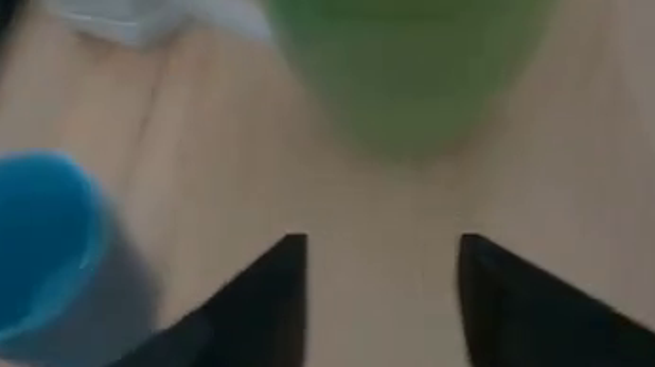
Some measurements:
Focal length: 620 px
Order pixel (226, 48) and pixel (307, 182) by distance to the camera: which is closest?
pixel (307, 182)
In terms of distance to the camera, which is greater: pixel (152, 243) or pixel (549, 229)?
pixel (152, 243)
How far is pixel (424, 284) from pixel (226, 48)? Answer in cm.
11.4 cm
Report the depth value at pixel (337, 212). Answer in cm.
18.3 cm
Check which of pixel (424, 284) and pixel (95, 333) is farther from the camera.
pixel (95, 333)
what's the real distance pixel (337, 212) to pixel (95, 333)
Answer in cm.
14.5 cm
What is the Euclidean distance between pixel (152, 243) and pixel (549, 229)? Answer in cm.
24.4 cm
